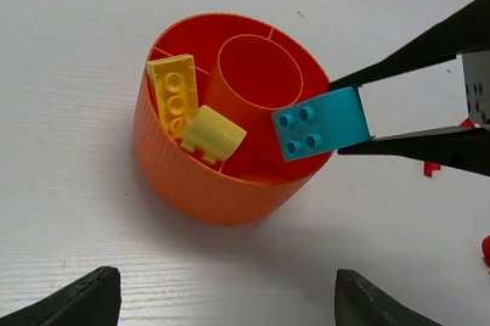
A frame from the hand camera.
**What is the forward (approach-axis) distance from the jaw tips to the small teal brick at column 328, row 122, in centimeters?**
roughly 13.4 cm

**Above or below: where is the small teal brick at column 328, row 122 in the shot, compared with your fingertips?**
above

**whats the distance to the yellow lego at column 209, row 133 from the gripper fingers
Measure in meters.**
roughly 0.158 m

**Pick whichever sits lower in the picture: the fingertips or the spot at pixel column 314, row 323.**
the spot at pixel column 314, row 323

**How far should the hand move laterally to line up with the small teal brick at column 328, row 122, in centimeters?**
5.3 cm to the right

